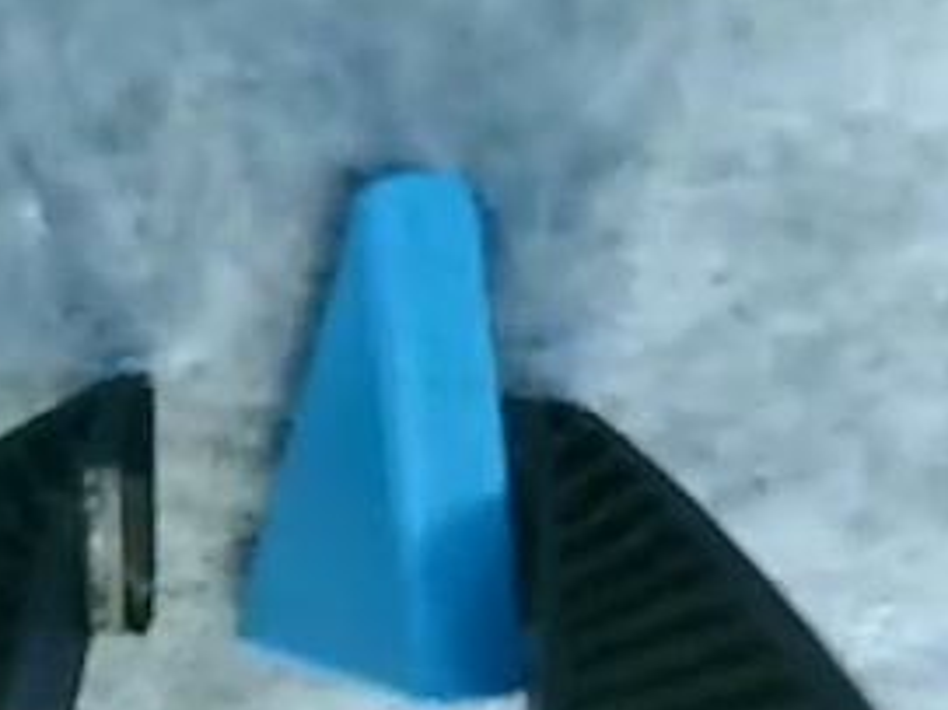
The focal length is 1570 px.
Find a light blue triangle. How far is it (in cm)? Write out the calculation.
Position in the image: (383, 585)
Endpoints: (383, 180), (383, 687)
Apparent size = 687 - 180 = 507 px
Real size ≈ 3.3 cm
Distance = focal length * real size / apparent size = 1570 * 3.3 / 507 = 10.2 cm
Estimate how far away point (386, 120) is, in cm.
10.6
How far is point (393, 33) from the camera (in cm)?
10.2
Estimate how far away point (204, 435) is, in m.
0.12
